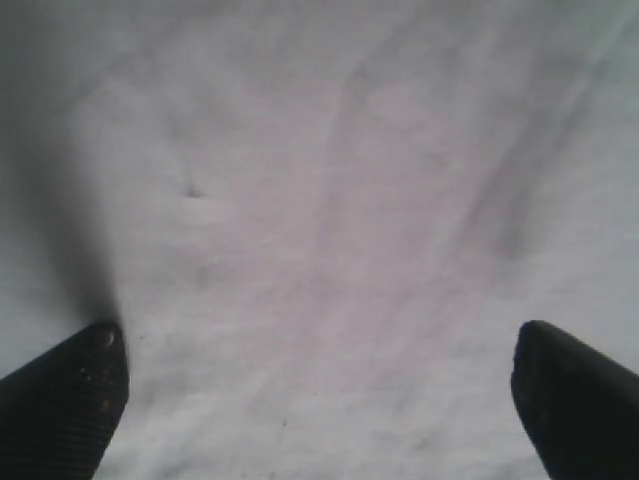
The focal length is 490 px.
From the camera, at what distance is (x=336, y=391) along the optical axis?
139mm

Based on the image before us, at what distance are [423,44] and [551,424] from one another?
0.268 feet

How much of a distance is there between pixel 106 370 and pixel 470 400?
105 mm

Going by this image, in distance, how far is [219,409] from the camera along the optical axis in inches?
5.33

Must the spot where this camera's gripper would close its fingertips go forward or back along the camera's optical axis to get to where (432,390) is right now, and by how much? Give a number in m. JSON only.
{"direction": "forward", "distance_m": 0.027}

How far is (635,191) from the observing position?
0.114 metres

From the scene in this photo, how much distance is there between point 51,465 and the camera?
0.293 ft

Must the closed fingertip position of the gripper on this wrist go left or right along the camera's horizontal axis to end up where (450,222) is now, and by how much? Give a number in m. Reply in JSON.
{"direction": "right", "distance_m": 0.030}

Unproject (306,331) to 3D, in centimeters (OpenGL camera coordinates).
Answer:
(-0.3, -2.8, -12.4)

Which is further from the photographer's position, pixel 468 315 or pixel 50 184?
pixel 468 315

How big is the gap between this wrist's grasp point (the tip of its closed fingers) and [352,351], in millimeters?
13

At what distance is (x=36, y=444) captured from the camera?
85mm

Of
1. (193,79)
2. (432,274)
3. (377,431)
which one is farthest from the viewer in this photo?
(377,431)

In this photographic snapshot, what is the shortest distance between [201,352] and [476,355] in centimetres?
7.7

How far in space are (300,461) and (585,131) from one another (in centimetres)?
11.9

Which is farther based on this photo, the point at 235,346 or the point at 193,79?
the point at 235,346

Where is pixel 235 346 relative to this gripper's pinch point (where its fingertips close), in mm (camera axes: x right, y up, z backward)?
(-22, 2, -3)

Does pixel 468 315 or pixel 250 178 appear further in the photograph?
pixel 468 315

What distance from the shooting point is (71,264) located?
0.342 ft

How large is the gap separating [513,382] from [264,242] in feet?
0.231

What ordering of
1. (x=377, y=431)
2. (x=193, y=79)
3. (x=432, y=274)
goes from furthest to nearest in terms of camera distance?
1. (x=377, y=431)
2. (x=432, y=274)
3. (x=193, y=79)

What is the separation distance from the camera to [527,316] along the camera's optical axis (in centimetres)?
13.4

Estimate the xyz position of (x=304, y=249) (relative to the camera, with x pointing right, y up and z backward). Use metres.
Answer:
(-0.003, -0.006, -0.113)

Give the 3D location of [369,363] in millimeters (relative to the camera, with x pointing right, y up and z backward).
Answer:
(14, -39, -135)

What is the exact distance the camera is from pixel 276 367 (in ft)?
0.424

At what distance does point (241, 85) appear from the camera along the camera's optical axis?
94mm
